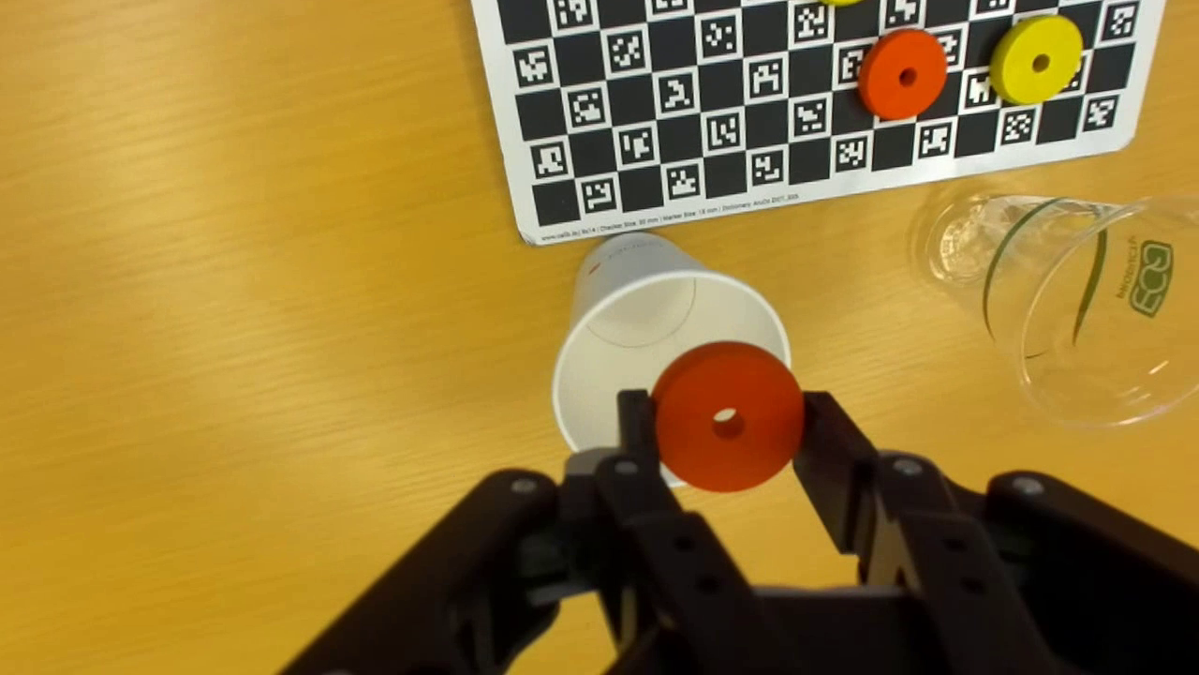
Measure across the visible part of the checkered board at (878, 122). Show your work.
Physical span ≈ 30.3 cm
Endpoints: (496, 122), (1136, 122)
Apparent span = 1136 − 496 = 640 px
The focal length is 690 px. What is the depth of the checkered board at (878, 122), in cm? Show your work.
Depth = focal length × physical span / apparent span = 690 × 30.3 / 640 = 32.7 cm
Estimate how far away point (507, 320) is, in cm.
35.1
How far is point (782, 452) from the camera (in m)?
0.165
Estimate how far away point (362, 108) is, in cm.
30.4
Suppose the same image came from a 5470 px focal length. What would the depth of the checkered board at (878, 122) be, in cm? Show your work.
Depth = focal length × physical span / apparent span = 5470 × 30.3 / 640 = 259.0 cm
